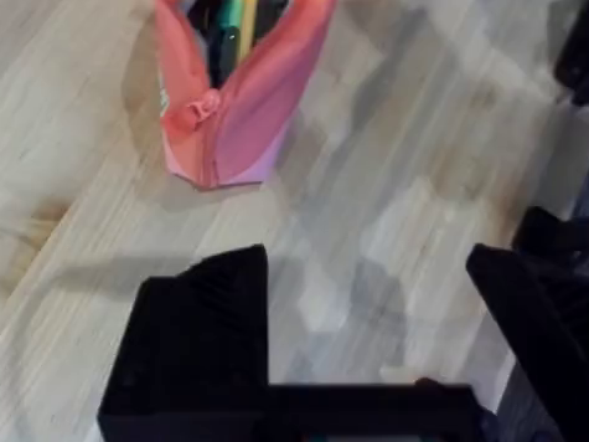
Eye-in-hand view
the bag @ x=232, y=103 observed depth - 26 cm
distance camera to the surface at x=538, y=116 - 42 cm
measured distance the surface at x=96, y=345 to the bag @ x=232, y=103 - 19 cm
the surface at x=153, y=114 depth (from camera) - 33 cm
